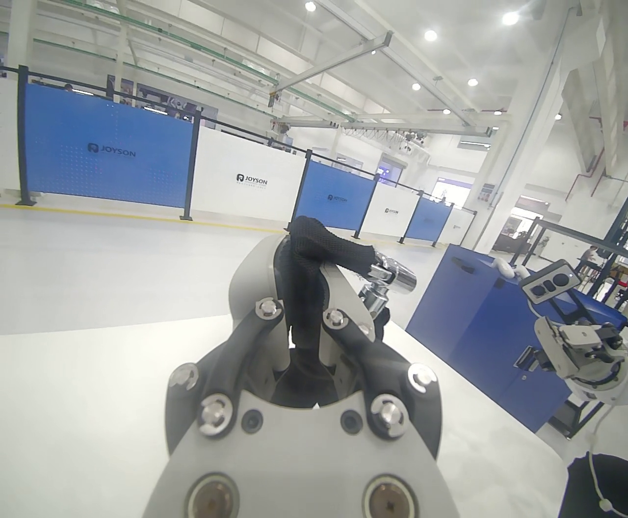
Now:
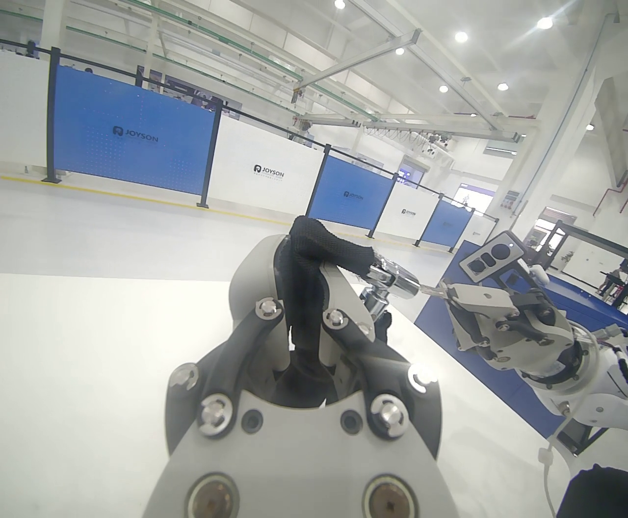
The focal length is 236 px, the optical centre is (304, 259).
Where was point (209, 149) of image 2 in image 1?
[189, 160]
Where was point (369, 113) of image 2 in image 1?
[345, 114]
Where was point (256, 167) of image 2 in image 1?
[238, 176]
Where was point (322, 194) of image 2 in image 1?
[306, 198]
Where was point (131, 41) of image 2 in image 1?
[100, 51]
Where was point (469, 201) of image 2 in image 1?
[447, 195]
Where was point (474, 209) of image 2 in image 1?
[453, 203]
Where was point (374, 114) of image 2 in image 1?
[350, 114]
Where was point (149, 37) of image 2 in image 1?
[118, 45]
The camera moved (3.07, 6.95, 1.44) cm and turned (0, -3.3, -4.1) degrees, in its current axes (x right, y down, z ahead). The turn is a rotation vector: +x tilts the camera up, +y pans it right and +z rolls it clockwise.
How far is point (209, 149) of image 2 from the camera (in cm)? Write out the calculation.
In image 1: (189, 160)
Lens distortion: small
With the camera's turn undone = (189, 160) rotated by (0, 3.3, 4.1) degrees = (212, 155)
Shift in y = 155 - 149 = 6 px, too small to triangulate
Depth by eye ≈ 278.5 cm
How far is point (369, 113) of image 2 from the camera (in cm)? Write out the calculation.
In image 1: (345, 114)
Lens distortion: small
With the camera's turn undone = (345, 114) rotated by (0, 3.3, 4.1) degrees = (370, 116)
Shift in y = 116 - 113 = 3 px, too small to triangulate
Depth by eye ≈ 620.9 cm
